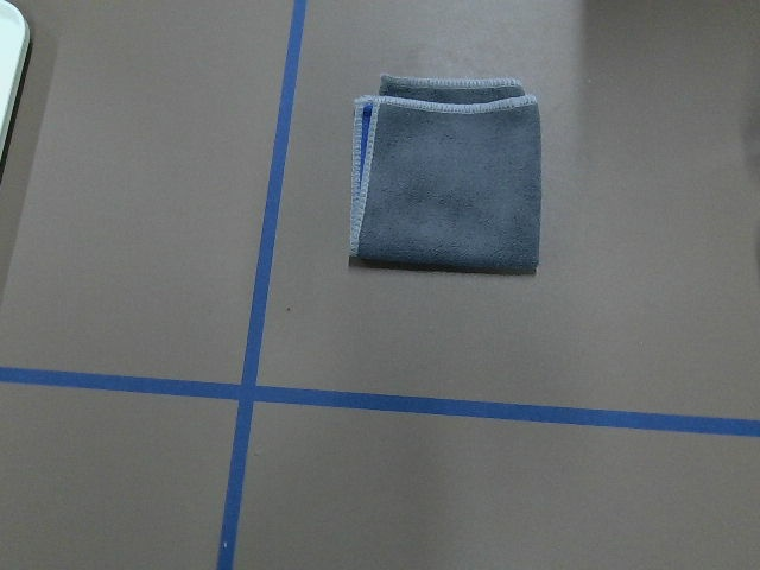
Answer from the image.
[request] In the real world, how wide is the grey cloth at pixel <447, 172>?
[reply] 5.0 inches
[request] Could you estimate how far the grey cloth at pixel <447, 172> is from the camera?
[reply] 14.9 inches
